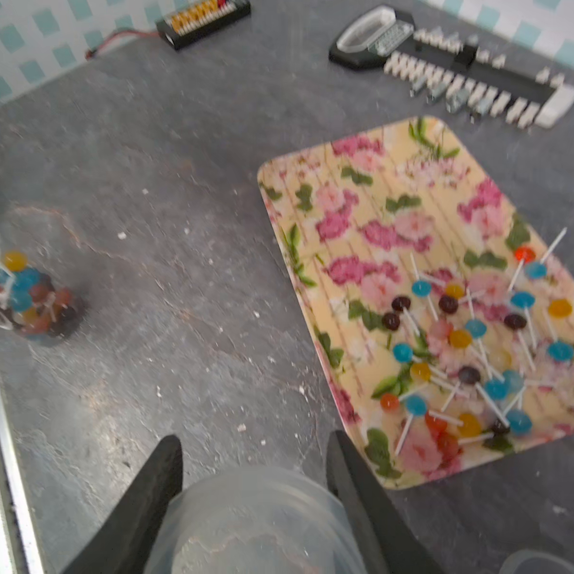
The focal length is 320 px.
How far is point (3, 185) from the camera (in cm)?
40.8
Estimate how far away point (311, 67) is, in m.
0.45
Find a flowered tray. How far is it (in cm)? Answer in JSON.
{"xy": [386, 200], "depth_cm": 32.6}
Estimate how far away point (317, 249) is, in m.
0.31
